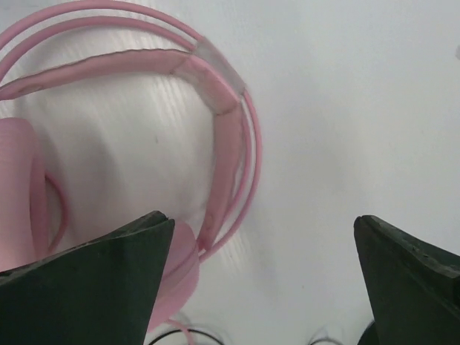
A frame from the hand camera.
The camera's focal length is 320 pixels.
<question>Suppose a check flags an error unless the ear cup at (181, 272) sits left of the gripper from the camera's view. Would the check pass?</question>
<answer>yes</answer>
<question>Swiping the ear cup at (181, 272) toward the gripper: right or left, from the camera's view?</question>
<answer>right</answer>
